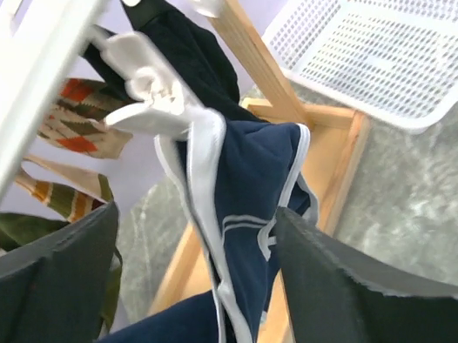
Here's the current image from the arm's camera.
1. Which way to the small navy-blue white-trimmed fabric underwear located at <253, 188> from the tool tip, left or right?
Right.
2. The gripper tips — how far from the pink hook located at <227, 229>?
No pink hook in this image.
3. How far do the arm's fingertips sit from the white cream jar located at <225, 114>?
No white cream jar in this image.
